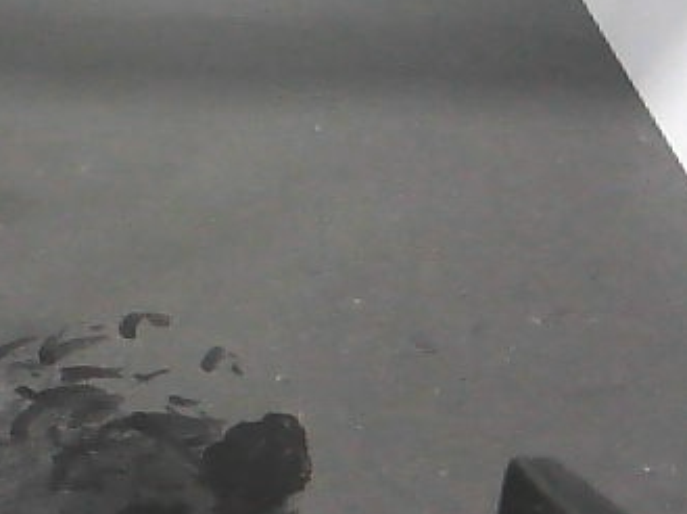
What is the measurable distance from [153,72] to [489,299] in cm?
25.7

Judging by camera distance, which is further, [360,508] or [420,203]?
[420,203]

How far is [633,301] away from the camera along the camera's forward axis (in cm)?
46.3

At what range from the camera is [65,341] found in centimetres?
40.8

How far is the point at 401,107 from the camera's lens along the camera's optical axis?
0.586 meters

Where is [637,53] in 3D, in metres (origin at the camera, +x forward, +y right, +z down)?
(0.623, 0.166, -0.116)

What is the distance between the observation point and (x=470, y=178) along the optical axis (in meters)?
0.533

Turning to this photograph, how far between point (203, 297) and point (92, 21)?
11.11 inches

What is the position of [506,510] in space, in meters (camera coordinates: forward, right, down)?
(0.119, 0.018, 0.029)

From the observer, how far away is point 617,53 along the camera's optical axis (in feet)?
2.151

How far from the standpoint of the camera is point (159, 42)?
2.059ft

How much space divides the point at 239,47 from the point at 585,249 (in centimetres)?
25.7

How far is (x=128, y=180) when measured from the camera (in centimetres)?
50.4

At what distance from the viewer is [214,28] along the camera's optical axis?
0.652 meters

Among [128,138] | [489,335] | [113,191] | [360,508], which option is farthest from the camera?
[128,138]

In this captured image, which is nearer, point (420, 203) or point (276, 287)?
point (276, 287)

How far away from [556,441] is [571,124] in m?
0.243

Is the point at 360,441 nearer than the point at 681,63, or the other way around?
the point at 360,441

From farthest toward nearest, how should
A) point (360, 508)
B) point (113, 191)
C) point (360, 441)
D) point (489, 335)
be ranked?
point (113, 191) → point (489, 335) → point (360, 441) → point (360, 508)

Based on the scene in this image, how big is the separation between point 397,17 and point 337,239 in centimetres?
25.2

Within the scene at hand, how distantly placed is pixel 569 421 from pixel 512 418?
0.068 ft

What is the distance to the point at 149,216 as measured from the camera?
1.581ft

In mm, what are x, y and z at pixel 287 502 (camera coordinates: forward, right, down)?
(356, -19, 85)
